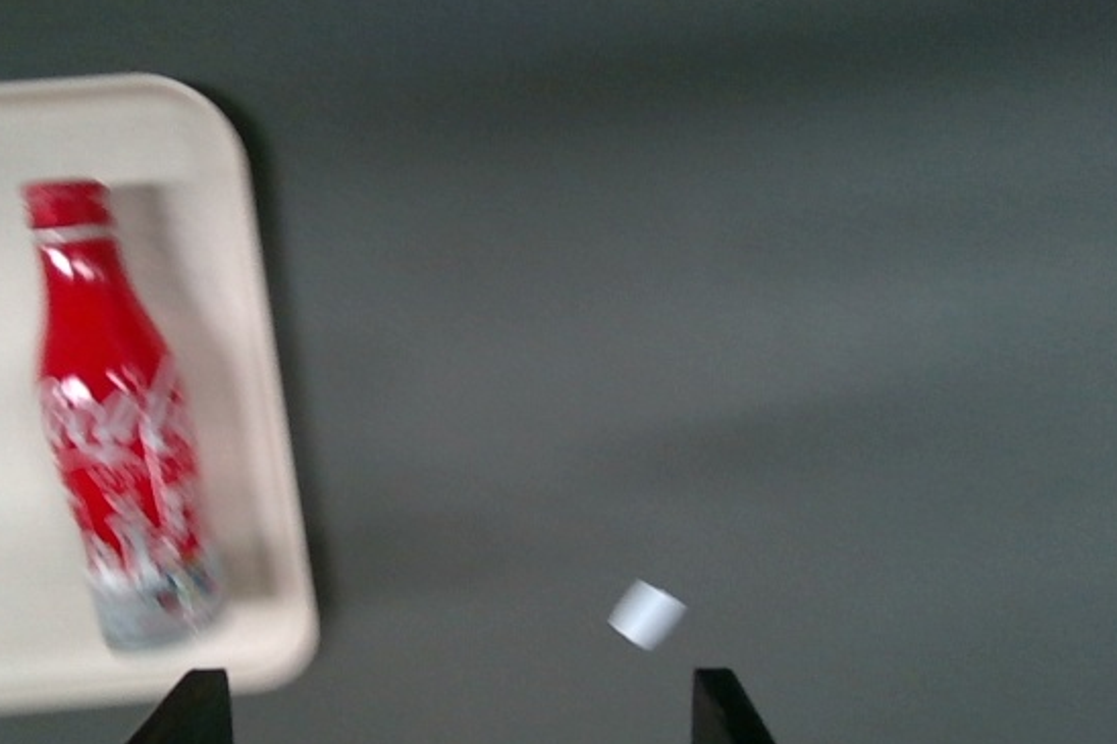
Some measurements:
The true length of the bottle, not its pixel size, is 18.4 centimeters.
